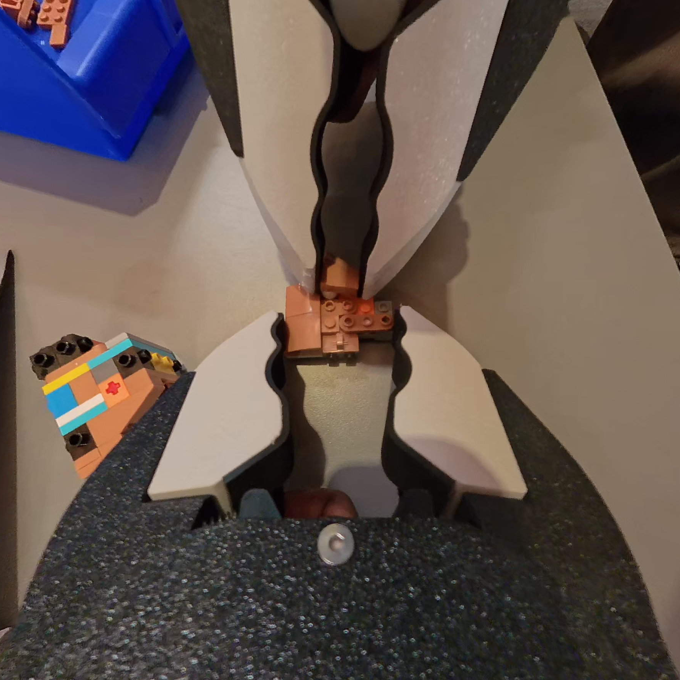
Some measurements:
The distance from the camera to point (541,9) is 7.1 cm.
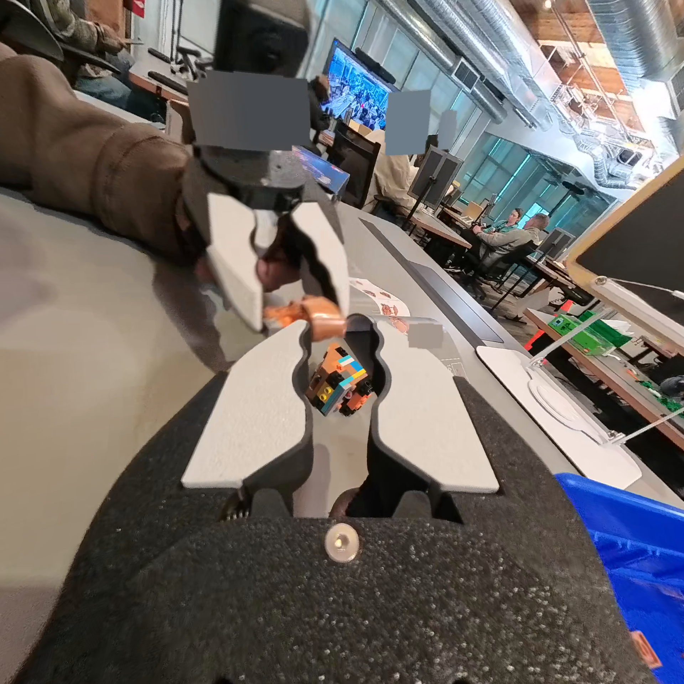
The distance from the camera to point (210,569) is 4.6 cm.
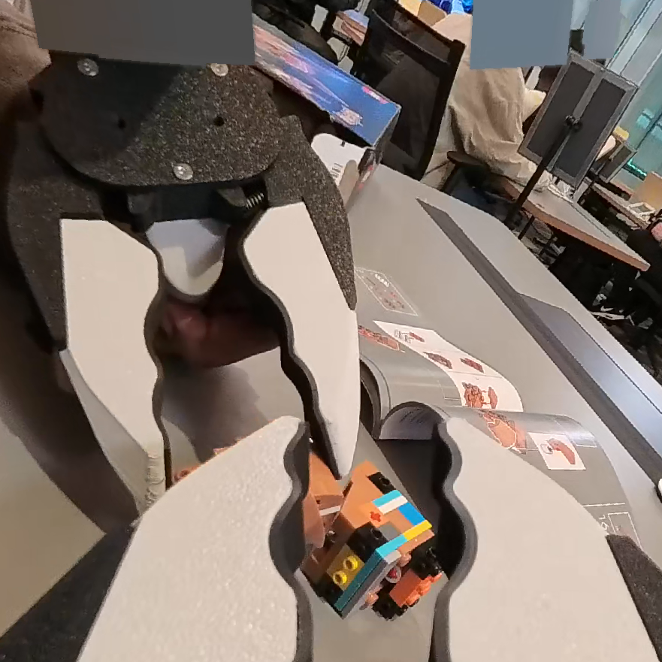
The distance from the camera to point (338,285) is 20.9 cm.
